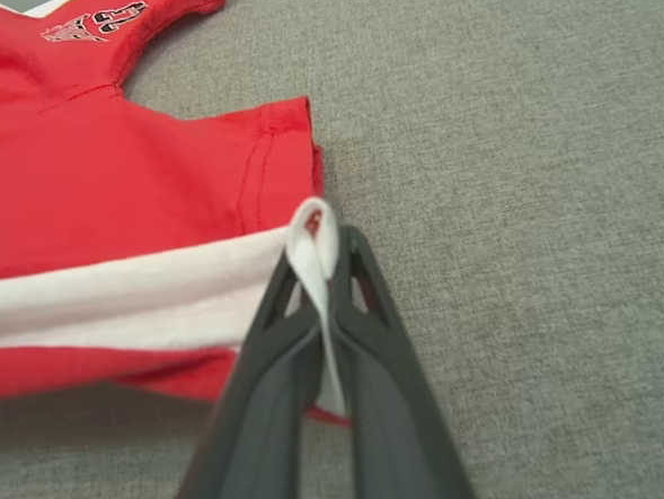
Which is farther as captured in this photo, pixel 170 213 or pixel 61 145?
pixel 61 145

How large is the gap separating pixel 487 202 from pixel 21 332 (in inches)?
5.34

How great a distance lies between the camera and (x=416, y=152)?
0.182m

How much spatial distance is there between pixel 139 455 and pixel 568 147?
15.0cm

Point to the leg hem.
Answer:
[312, 239]

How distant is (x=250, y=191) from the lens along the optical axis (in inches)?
6.51

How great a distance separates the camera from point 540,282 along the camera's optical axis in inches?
5.88

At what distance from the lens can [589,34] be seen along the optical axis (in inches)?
7.98

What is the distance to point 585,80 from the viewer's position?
18.8 centimetres

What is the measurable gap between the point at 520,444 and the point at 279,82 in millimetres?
154

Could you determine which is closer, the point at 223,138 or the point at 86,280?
the point at 86,280

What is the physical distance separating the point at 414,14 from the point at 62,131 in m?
0.150

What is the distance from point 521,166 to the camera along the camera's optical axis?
0.562 ft

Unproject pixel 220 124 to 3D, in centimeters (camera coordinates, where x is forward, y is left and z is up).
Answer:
(20.1, 4.1, 4.6)

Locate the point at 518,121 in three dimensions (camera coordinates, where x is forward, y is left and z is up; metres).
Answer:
(0.182, -0.061, 0.042)

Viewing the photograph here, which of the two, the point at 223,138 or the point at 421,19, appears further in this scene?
the point at 421,19

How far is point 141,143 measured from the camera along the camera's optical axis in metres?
0.186

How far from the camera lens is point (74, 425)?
150 millimetres
